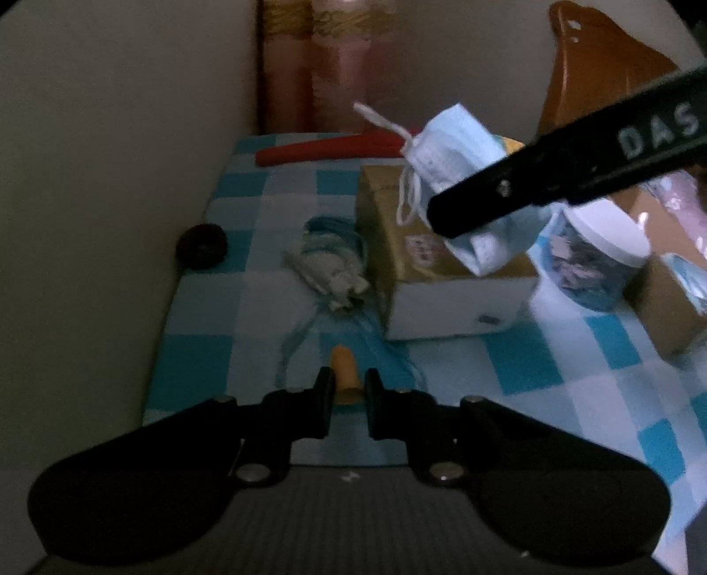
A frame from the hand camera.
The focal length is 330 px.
Question: How much distance separates the camera from the checked desk @ (x=248, y=310)? Measure in meters.
Answer: 0.214 m.

Question: Along the viewing direction, how far away is the spot at (x=486, y=415)? Measure in meters.
Answer: 0.080 m.

Question: Where in the image can you see a brown cardboard box?
Answer: (x=442, y=266)

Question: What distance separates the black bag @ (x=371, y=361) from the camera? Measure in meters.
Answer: The camera can't see the black bag from here.

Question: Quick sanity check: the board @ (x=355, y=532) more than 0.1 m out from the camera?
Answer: I can't see the board here.

